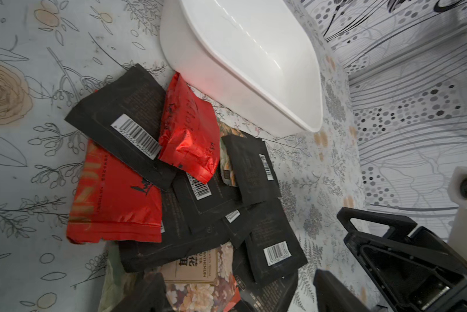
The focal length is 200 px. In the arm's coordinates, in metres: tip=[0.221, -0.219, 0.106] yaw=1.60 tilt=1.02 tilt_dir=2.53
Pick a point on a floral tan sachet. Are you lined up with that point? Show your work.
Floral tan sachet: pixel (195, 283)
Going straight down, the gripper lands at: (169, 263)
Error right in the image ~ 0.020 m
Error up in the image ~ -0.015 m
Image right, in the arm's axes = (cos(yaw), sin(yaw)) = (cos(1.60), sin(1.60)) = (-0.029, 1.000)
Image up, in the arm's axes = (-sin(yaw), cos(yaw)) = (-1.000, -0.029)
Move = error right * image right + error up * image up = 0.020 * (-0.029, 1.000) + (-0.015) * (-1.000, -0.029) = (0.014, 0.020) m
New position = tip + move = (0.221, -0.219) + (0.014, 0.020) = (0.235, -0.199) m
Length of the move = sqrt(0.014**2 + 0.020**2) = 0.024 m
Lined up (within 0.02 m)? 0.024 >= 0.02, so no
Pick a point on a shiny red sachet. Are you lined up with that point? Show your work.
Shiny red sachet: pixel (189, 135)
Going straight down, the gripper lands at: (169, 263)
Error right in the image ~ 0.002 m
Error up in the image ~ 0.092 m
Image right, in the arm's axes = (cos(yaw), sin(yaw)) = (cos(1.60), sin(1.60)) = (-0.029, 1.000)
Image up, in the arm's axes = (-sin(yaw), cos(yaw)) = (-1.000, -0.029)
Move = error right * image right + error up * image up = 0.002 * (-0.029, 1.000) + 0.092 * (-1.000, -0.029) = (-0.092, -0.001) m
New position = tip + move = (0.221, -0.219) + (-0.092, -0.001) = (0.129, -0.220) m
Length of the move = sqrt((-0.092)**2 + (-0.001)**2) = 0.092 m
Lined up (within 0.02 m)? 0.092 >= 0.02, so no
